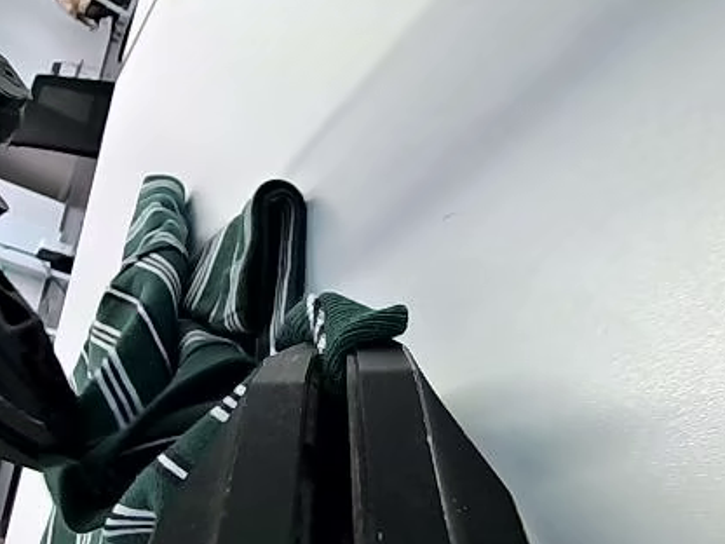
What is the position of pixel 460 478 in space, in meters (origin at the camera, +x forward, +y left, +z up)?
(0.062, -0.012, -0.025)

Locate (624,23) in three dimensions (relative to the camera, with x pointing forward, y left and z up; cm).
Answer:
(13.6, -6.0, 5.7)

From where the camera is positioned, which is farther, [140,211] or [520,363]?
[140,211]

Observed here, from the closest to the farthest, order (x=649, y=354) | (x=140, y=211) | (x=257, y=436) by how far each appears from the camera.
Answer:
(x=257, y=436) → (x=649, y=354) → (x=140, y=211)

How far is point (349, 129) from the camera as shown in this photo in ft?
0.719

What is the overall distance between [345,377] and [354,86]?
17.6 centimetres

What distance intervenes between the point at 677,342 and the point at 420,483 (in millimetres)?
61

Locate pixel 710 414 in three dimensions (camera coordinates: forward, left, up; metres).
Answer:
(0.089, -0.055, -0.023)

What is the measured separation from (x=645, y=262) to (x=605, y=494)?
44 millimetres

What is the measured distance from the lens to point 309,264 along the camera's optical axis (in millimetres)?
202

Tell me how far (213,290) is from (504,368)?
13.4 centimetres

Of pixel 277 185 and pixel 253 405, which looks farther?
pixel 277 185

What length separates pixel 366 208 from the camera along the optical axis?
7.39 inches

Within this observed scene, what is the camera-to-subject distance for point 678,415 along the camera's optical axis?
9.2 centimetres

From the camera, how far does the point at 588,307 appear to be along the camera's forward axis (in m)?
0.111

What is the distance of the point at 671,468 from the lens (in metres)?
0.089

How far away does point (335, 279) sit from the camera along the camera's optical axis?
0.603ft

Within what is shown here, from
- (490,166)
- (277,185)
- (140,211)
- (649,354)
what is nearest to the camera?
(649,354)

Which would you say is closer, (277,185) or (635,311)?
(635,311)

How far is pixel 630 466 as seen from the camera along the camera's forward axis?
0.307 feet

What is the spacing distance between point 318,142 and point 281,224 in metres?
0.046

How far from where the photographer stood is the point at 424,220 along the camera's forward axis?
162mm

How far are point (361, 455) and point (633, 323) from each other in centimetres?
6.6
